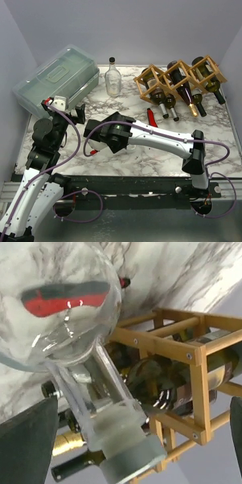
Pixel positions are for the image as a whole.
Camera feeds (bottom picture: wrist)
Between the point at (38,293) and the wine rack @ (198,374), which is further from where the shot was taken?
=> the wine rack @ (198,374)
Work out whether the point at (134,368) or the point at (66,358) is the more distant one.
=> the point at (134,368)
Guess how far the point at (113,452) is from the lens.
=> 14.9 centimeters
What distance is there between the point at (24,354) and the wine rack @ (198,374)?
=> 22.3 centimeters
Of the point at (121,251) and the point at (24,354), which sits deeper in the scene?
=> the point at (121,251)
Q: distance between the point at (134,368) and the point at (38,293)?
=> 23.1 centimeters
